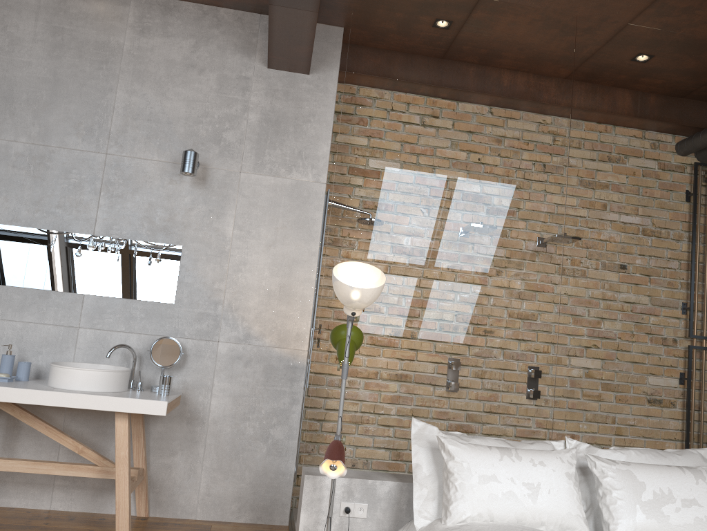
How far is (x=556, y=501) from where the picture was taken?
2844 mm

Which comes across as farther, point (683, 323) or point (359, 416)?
point (683, 323)

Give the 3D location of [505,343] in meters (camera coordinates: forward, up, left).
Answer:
(3.55, -0.45, -0.88)

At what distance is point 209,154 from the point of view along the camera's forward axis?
408 cm

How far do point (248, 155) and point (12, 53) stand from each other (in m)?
1.65

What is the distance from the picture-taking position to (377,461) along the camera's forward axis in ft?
11.1

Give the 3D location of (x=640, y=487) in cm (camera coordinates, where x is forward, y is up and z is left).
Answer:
(297, -108, -139)

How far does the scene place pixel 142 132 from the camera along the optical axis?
13.2 feet

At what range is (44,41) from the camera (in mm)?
4015

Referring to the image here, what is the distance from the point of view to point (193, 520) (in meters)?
3.79

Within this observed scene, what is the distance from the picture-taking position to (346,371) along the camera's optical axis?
3039 millimetres

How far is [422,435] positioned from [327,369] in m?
0.63

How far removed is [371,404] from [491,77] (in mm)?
2078

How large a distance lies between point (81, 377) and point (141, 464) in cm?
73

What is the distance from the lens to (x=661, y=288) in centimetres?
372

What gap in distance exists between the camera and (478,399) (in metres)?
3.49

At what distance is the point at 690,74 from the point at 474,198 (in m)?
1.68

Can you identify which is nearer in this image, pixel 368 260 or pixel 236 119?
pixel 368 260

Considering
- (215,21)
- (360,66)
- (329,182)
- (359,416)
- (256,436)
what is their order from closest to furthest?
(359,416) < (360,66) < (256,436) < (215,21) < (329,182)

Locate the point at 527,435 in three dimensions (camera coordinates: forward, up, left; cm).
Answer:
(350, -97, -100)

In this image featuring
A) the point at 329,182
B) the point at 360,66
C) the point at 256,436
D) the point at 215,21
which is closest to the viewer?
the point at 360,66

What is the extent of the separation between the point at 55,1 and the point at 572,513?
4335 millimetres

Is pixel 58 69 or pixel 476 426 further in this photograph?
pixel 58 69
